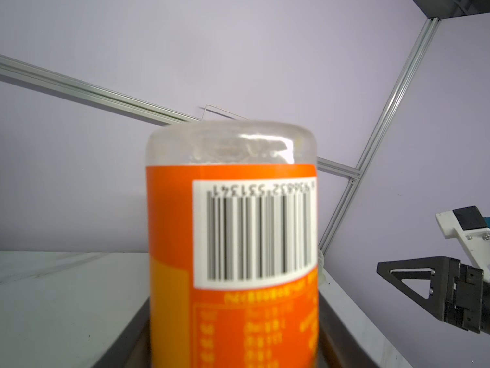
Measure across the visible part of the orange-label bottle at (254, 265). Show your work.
Actual size: about 4.8 cm
Edges: (150, 267), (316, 265)
Apparent size = sqrt((316 - 150)^2 + (267 - 265)^2) = 166 px
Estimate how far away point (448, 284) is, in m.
0.249
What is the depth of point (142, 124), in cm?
54.3
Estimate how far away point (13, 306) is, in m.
0.416
